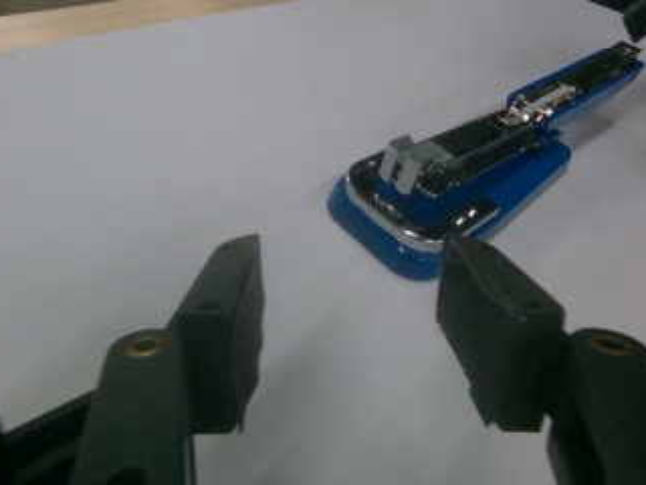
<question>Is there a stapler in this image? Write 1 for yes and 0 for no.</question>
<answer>1</answer>
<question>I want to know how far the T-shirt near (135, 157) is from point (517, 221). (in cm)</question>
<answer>I can't tell, because I don't see any T-shirt.</answer>
